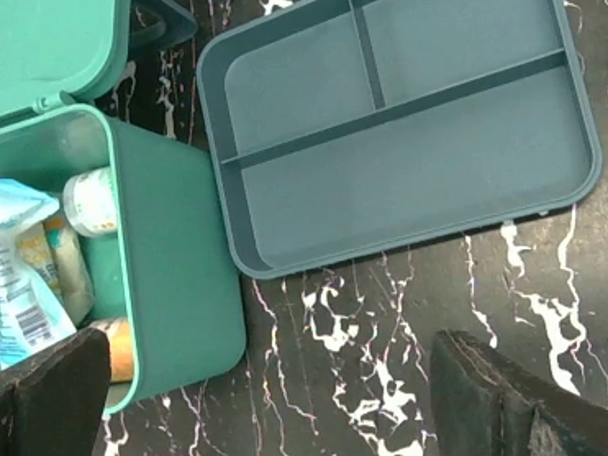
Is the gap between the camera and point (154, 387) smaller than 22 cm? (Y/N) N
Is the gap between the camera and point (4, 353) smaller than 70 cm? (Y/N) Y
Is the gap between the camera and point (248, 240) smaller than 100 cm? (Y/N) Y
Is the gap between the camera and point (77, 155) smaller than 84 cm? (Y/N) Y
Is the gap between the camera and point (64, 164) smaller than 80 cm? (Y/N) Y
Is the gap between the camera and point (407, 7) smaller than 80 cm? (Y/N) Y
